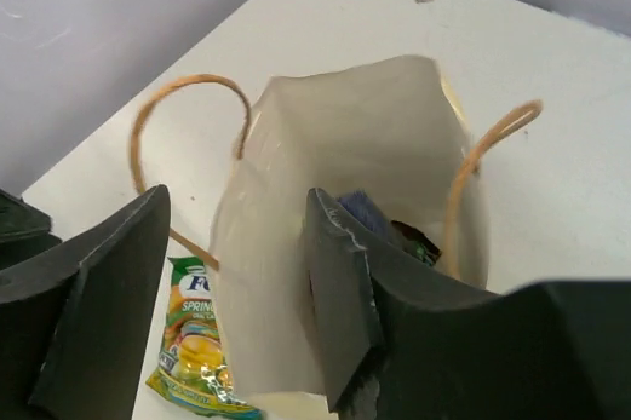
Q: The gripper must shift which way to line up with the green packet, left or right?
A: left
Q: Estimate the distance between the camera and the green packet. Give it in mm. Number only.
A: 467
